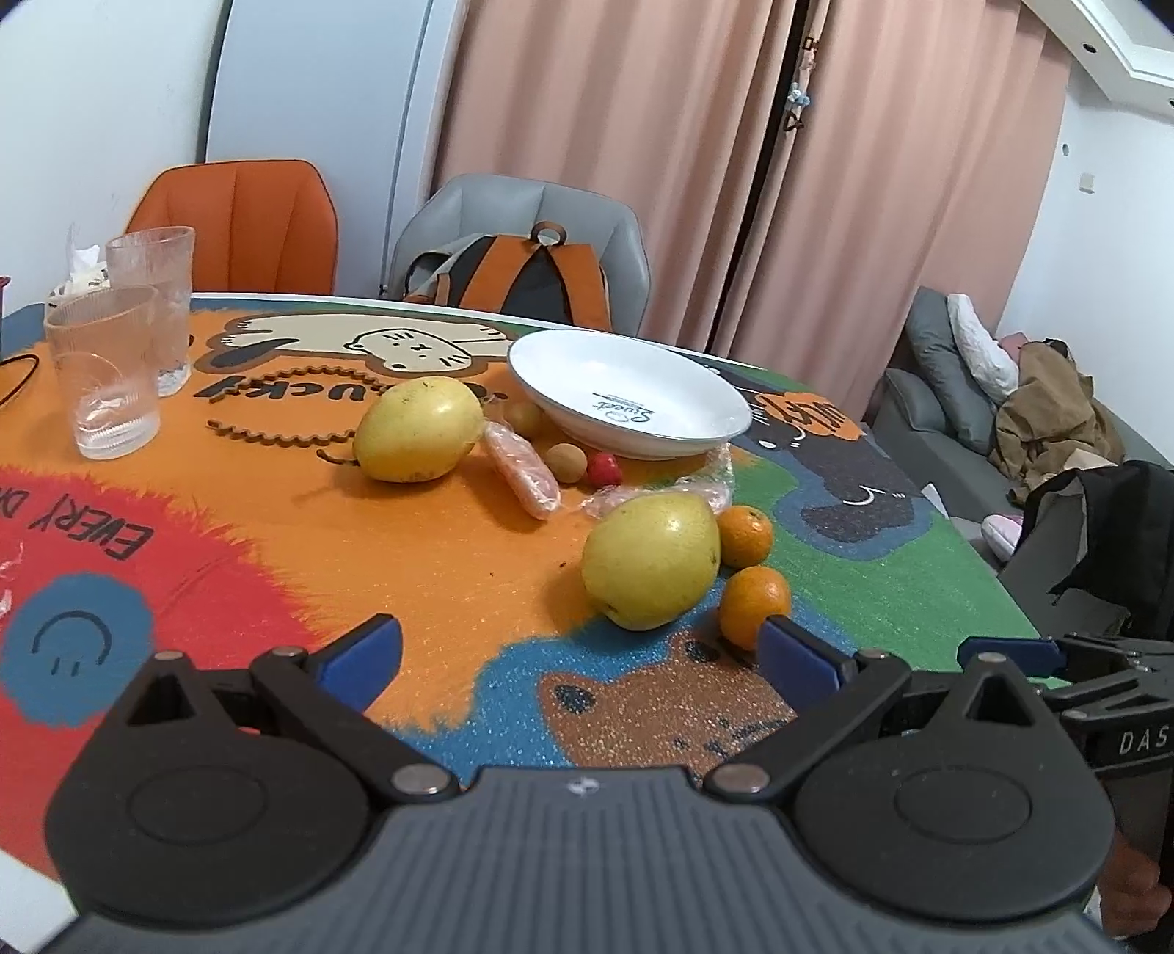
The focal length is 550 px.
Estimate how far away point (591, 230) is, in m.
0.942
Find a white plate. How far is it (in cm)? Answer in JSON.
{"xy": [637, 398], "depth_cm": 48.7}
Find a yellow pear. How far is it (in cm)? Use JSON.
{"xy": [654, 555], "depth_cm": 24.0}
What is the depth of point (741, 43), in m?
1.212
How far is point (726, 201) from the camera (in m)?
1.520
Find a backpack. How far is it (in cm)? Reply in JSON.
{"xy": [540, 276], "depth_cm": 86.9}
